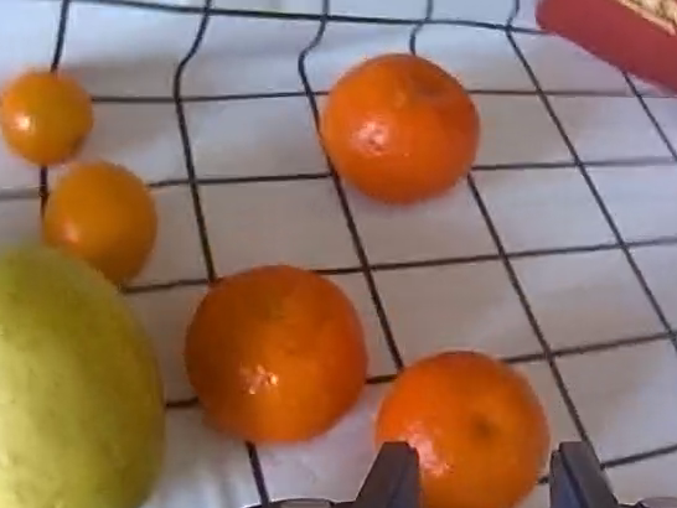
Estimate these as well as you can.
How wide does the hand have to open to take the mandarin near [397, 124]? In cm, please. Looks like 4.8 cm.
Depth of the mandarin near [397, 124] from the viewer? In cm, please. It's 27.8 cm away.
